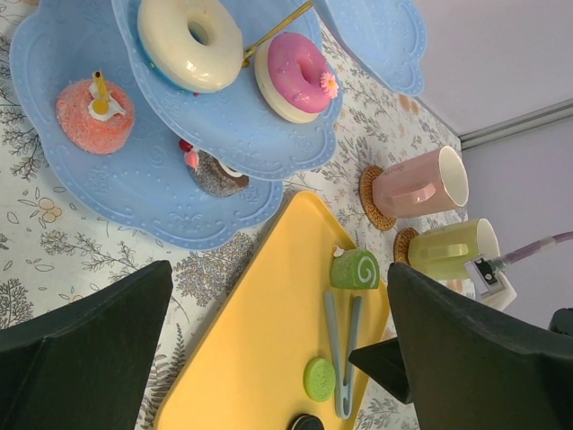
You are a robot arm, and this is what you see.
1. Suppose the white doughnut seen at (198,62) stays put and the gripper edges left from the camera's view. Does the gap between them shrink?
Yes.
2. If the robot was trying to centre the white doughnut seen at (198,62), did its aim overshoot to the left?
No.
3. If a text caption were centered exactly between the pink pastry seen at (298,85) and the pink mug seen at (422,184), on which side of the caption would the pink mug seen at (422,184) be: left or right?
Right.
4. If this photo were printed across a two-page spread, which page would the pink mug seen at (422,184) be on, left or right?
Right.
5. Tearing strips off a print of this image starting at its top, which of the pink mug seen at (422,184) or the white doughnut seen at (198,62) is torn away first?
The white doughnut.
